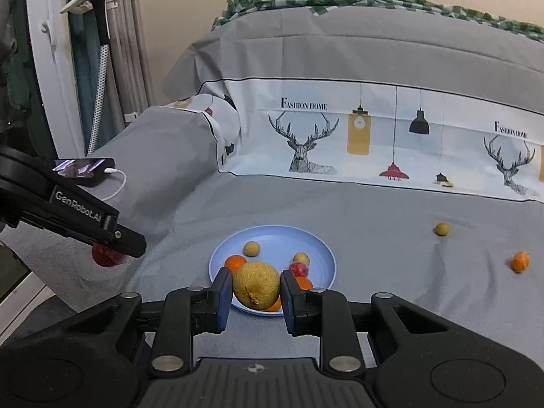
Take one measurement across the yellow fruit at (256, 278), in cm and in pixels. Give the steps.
Actual span: about 2.1 cm
Edges: (256, 261), (256, 309)
Span in the image = 309 - 261 = 48 px
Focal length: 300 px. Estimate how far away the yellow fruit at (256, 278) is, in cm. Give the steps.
Distance = focal length * actual span / span in the image = 300 * 2.1 / 48 = 13.1 cm
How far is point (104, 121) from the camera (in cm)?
94.3
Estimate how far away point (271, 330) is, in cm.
38.2
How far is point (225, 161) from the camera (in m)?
0.799
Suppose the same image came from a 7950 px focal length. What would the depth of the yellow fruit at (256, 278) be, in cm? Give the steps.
Distance = focal length * actual span / span in the image = 7950 * 2.1 / 48 = 347.8 cm
